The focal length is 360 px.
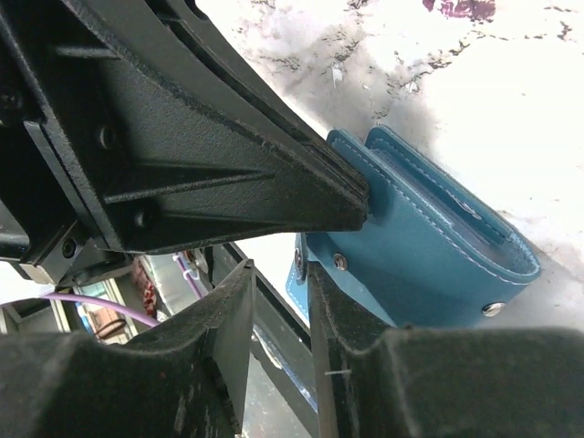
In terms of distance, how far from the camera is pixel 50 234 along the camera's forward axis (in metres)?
0.10

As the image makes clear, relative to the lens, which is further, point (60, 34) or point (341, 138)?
point (341, 138)

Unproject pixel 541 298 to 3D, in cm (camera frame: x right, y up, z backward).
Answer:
(7.4, -2.3, -10.5)

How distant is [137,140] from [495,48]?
0.10 m

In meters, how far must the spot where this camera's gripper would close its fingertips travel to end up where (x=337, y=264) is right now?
0.03

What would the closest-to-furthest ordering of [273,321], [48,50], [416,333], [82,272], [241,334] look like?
[416,333] < [48,50] < [241,334] < [273,321] < [82,272]

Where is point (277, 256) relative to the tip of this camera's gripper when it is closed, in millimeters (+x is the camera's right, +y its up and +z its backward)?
(-6, -5, -100)

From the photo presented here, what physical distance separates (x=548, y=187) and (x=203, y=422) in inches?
3.98

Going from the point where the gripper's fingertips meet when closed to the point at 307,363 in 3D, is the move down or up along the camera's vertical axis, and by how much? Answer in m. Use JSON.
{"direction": "down", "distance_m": 0.094}

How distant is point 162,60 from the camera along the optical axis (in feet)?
0.26

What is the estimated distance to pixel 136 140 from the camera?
0.335 feet

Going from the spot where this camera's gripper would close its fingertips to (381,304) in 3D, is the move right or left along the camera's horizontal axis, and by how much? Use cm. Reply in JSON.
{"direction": "right", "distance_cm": 4.0}

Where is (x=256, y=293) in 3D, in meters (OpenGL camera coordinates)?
(-0.034, -0.064, -0.320)

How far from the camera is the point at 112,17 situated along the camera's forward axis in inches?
2.77

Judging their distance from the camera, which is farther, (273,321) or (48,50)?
(273,321)

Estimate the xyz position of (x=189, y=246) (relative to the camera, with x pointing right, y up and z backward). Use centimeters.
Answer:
(-3.4, -0.8, -11.7)

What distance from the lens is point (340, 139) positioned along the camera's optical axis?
130 mm

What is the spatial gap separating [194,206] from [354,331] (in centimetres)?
6.8

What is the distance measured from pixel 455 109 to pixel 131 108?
91 mm

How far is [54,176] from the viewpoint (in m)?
0.10

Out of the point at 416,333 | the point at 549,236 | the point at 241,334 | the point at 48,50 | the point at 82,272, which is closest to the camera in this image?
the point at 416,333

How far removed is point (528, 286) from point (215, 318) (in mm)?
93

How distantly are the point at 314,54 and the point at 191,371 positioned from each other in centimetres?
12.6

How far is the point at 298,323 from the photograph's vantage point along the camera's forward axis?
27.8 centimetres

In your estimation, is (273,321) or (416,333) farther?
(273,321)

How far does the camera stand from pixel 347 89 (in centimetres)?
13.7

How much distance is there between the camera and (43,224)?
10.0cm
